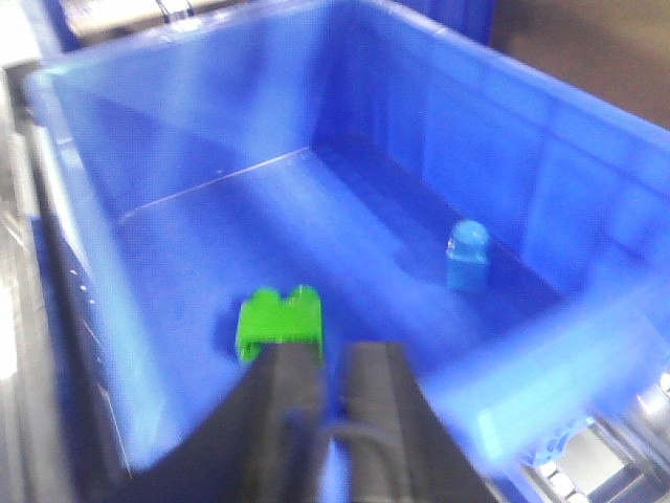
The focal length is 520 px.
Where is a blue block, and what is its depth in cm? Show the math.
Pixel: (467, 255)
Edges: (447, 255), (488, 255)
Span in pixels = 488 − 447 = 41 px
Real span ≈ 3.1 cm
Depth = focal length × real span ÷ span in pixels = 520 × 3.1 ÷ 41 = 39.3 cm
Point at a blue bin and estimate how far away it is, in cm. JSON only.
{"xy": [586, 136], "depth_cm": 34.6}
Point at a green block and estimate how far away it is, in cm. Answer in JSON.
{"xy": [281, 321], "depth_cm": 39.7}
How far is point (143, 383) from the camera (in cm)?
22.7
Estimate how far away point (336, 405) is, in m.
0.279
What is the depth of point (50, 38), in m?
0.540
